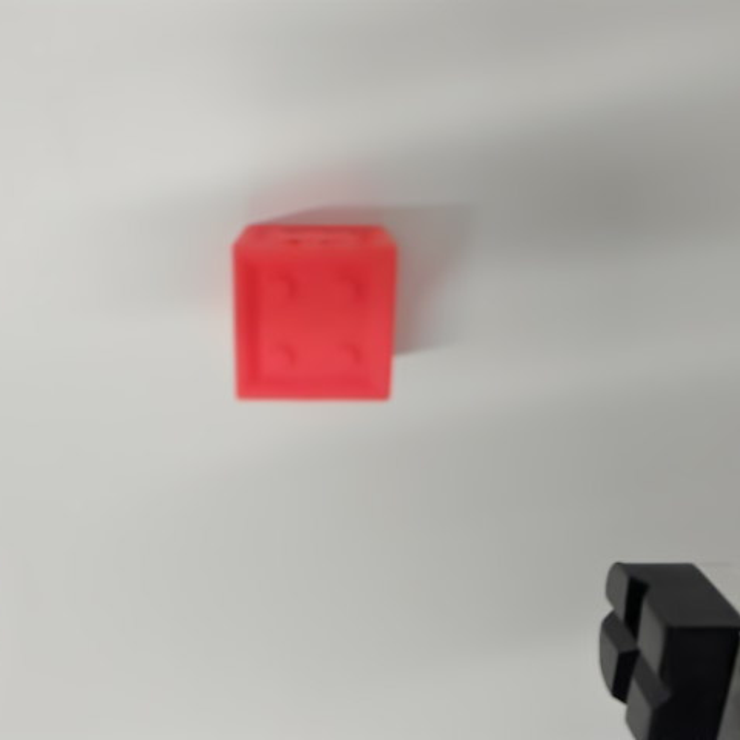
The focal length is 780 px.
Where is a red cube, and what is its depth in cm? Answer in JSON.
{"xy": [316, 285], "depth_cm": 25.7}
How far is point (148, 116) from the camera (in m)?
0.291
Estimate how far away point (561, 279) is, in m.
0.306
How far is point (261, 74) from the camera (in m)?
0.286
